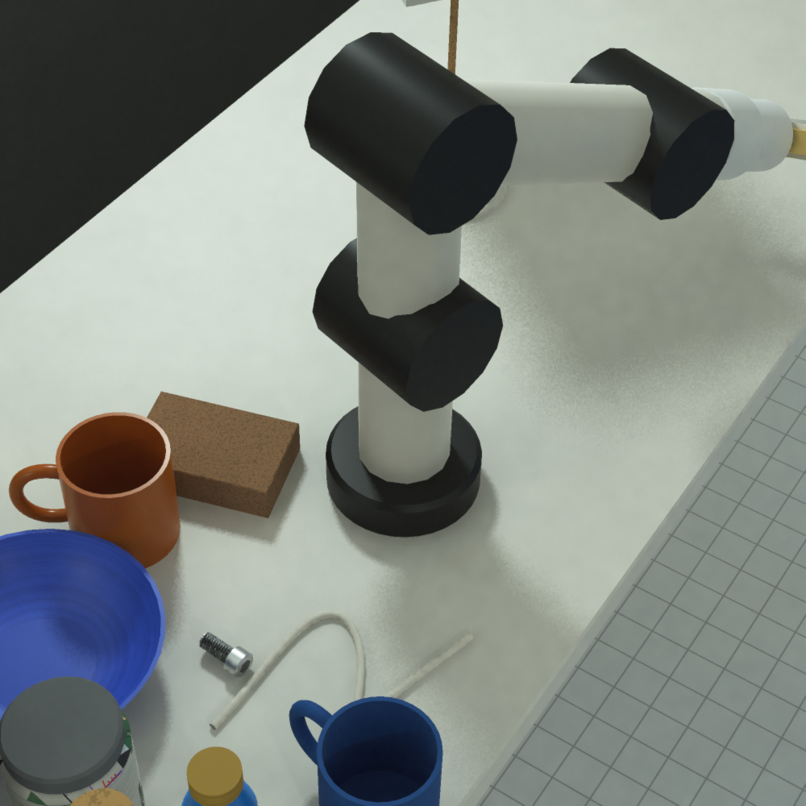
Operator: Guess how far the mug at (x=371, y=753) is from the lens. Tell me briefly.
Robot: Roughly 102.1 cm from the viewpoint.
Operator: Check if the surface at (x=228, y=492) is closer to camera than the surface at (x=487, y=99). Return a boolean.
Robot: false
Operator: Work out whether the surface at (x=443, y=174) or the box at (x=226, y=453) is the more distant one. Tell me briefly.
Robot: The box at (x=226, y=453).
Operator: From where the camera sits, does the surface at (x=452, y=99) lie nearer than the bolt at (x=227, y=654)? Return a boolean.
Robot: true
Operator: Determine the distance from the box at (x=226, y=453) to the bolt at (x=227, y=654). Tell me briefly.
Robot: Roughly 16.4 cm in a straight line.
